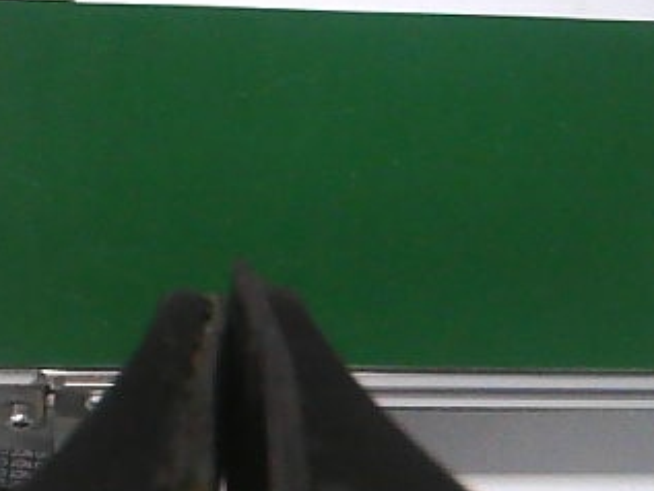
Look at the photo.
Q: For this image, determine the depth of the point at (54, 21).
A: Depth: 13.8 inches.
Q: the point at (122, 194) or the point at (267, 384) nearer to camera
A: the point at (267, 384)
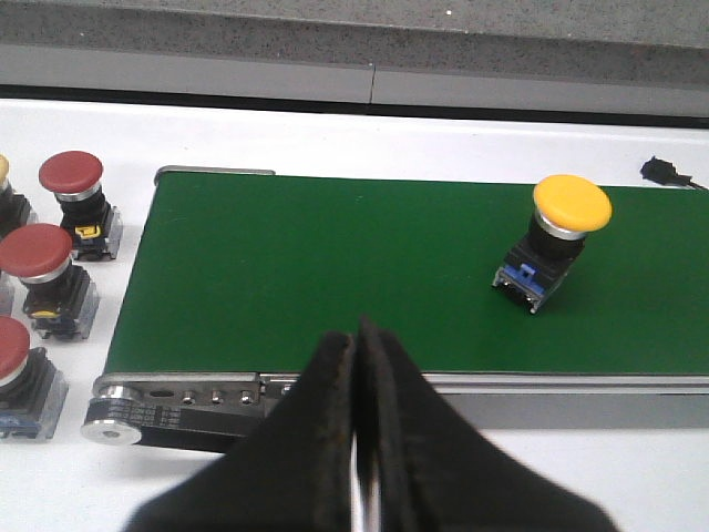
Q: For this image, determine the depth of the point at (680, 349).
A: Depth: 12.1 inches.
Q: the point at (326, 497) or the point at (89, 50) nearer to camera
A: the point at (326, 497)
